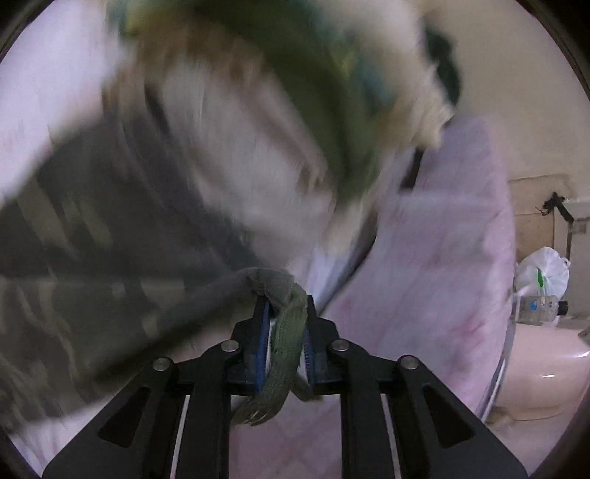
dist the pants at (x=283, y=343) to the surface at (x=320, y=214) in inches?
5.8
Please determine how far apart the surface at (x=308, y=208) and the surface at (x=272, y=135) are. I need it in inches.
3.0
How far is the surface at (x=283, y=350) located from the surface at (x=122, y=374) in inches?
5.0
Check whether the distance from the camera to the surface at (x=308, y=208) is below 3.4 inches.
no
